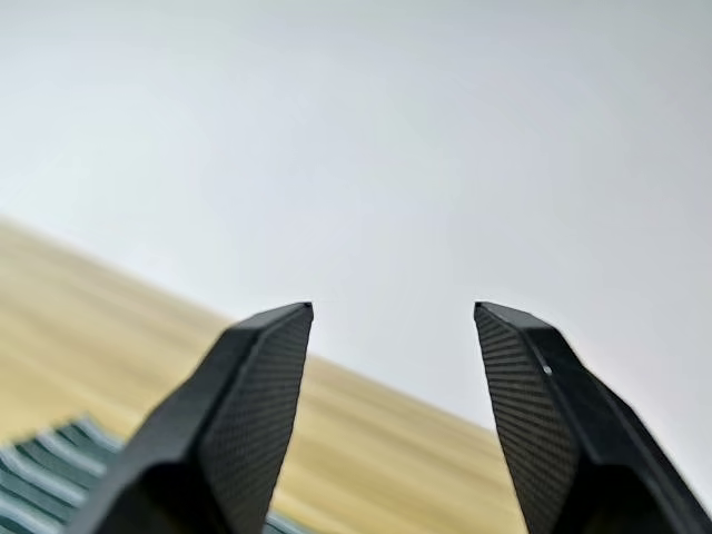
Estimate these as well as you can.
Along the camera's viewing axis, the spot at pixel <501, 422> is 3.2 inches out.
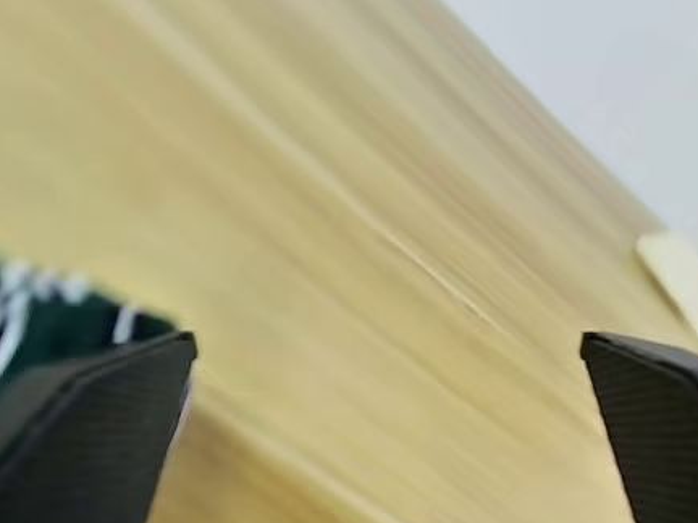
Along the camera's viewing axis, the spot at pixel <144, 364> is 3.0 inches out.
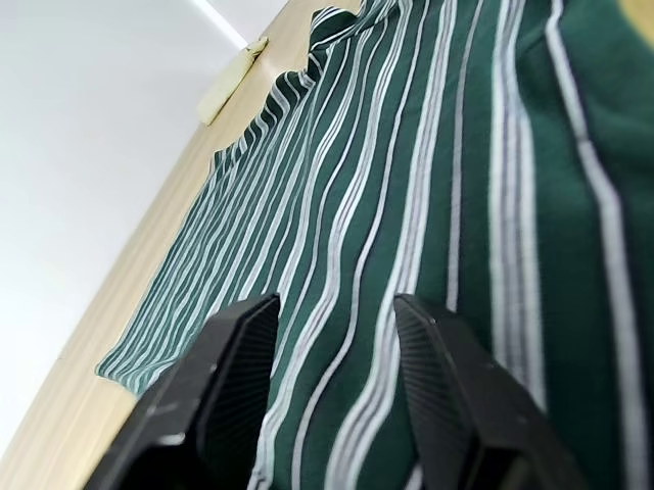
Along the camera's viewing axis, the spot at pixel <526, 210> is 3.1 inches out.
